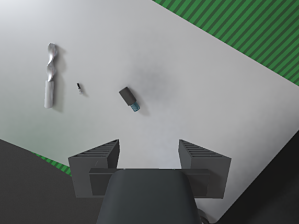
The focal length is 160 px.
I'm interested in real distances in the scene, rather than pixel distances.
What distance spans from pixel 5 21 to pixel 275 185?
2.450ft

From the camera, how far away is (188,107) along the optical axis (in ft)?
0.956

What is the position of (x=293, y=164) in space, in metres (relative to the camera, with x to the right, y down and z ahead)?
(0.429, 0.156, 0.497)

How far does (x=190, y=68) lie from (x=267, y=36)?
0.126 meters

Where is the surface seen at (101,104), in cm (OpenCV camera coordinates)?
(-8.6, -1.5, 28.8)

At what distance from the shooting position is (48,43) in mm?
253

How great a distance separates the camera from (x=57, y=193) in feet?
4.913

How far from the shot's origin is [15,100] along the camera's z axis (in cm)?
28.4

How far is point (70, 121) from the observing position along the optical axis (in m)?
0.299

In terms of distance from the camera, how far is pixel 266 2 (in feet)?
0.783

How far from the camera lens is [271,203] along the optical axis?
47.9 cm

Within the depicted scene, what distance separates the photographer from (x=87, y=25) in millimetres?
246

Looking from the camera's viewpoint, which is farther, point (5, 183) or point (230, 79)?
point (5, 183)

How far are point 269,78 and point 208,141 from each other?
0.489ft

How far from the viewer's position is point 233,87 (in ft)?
0.920

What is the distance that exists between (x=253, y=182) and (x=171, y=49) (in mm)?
549

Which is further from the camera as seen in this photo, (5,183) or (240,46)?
(5,183)

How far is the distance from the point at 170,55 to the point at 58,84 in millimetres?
196

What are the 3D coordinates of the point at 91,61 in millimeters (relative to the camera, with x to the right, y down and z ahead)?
(-97, -83, 263)

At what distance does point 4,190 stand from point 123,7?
2010mm
